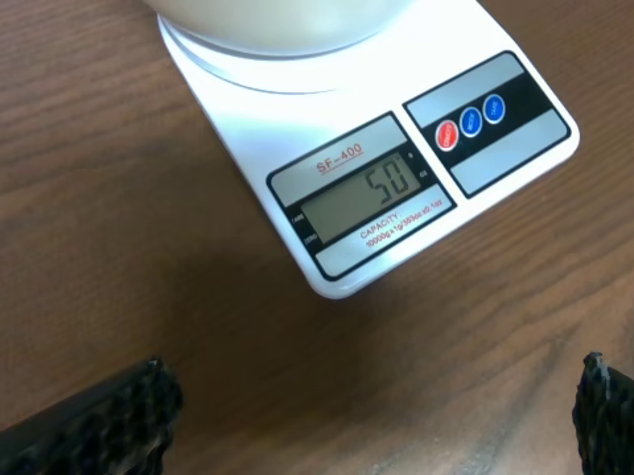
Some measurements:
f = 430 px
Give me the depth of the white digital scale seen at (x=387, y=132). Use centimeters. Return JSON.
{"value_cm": 19.7}
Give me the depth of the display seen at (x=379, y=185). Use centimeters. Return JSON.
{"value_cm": 19.1}
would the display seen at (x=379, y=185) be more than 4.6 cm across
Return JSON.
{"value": false}
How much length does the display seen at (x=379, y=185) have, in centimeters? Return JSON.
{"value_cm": 5.0}
